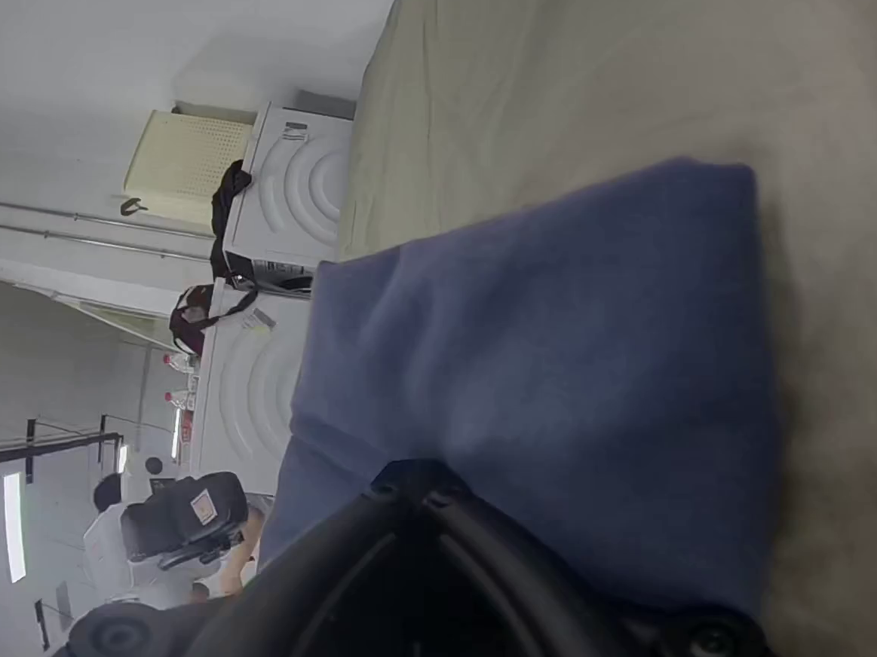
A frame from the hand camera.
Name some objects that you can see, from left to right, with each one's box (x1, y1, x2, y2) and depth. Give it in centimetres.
- beige plastic basket: [124, 112, 252, 229], 137.8 cm
- white washing machine: [189, 280, 310, 495], 109.4 cm
- white washing machine: [223, 104, 352, 286], 122.5 cm

